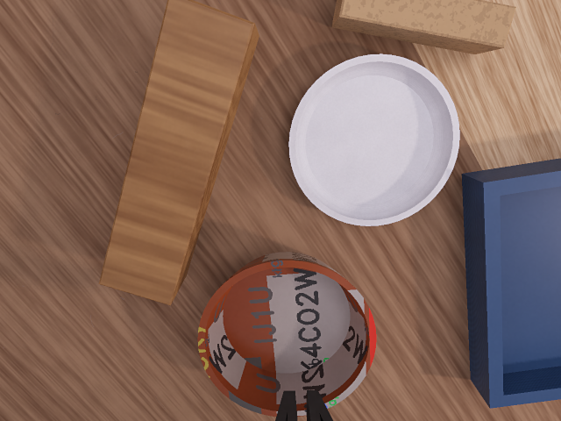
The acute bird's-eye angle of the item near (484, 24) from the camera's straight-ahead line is 80°.
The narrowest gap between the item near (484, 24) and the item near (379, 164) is 0.8 cm.
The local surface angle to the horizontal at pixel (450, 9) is 0°.
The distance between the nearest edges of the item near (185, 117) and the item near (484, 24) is 3.3 cm.
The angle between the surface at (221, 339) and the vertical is 15°.
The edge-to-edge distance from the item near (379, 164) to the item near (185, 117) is 2.6 cm.
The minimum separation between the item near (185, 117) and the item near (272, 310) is 1.5 cm.
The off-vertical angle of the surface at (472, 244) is 0°.
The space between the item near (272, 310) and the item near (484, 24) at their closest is 10.3 cm.
